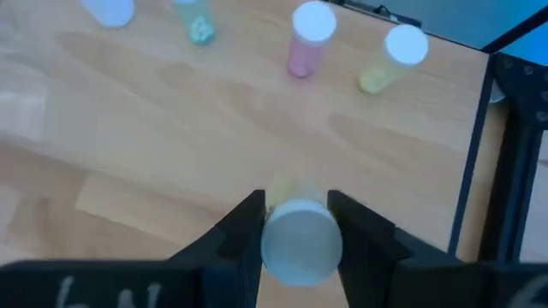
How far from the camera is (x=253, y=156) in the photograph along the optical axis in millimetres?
216

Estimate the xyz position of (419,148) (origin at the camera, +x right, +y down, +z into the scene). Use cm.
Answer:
(11.6, -0.4, 22.0)

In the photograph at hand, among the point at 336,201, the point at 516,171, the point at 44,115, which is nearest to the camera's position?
the point at 336,201

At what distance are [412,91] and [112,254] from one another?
29.2 cm

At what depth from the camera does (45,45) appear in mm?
223

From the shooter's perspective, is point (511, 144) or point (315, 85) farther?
point (511, 144)

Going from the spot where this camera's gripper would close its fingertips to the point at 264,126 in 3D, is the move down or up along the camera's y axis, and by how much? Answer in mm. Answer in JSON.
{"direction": "up", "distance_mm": 40}

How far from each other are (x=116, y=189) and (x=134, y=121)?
0.249 feet

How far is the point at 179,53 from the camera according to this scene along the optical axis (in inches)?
8.83

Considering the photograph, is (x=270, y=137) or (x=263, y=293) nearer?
(x=270, y=137)

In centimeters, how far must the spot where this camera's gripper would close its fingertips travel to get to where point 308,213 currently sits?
2.4

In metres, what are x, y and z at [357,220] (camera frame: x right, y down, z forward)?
(0.025, 0.019, 0.082)

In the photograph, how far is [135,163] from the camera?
214mm

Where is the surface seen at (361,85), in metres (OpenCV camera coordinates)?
(0.070, -0.054, 0.221)

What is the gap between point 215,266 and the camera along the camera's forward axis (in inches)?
1.62

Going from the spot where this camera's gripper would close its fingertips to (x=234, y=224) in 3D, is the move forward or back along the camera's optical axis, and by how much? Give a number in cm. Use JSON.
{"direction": "back", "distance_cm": 3.5}

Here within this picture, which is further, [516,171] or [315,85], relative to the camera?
[516,171]

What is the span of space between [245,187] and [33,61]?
19.8cm

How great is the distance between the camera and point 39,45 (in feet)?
0.731

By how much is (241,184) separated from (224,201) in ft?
0.060

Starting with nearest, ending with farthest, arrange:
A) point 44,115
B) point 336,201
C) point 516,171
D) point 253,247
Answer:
point 253,247, point 336,201, point 44,115, point 516,171

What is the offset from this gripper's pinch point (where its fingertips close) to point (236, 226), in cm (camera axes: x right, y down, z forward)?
(-2.0, 0.0, -3.6)

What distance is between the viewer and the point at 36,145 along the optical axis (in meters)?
0.213

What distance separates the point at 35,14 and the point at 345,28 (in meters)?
0.253

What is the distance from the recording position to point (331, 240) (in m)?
0.086

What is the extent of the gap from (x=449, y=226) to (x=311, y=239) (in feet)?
0.594

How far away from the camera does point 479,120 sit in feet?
0.755
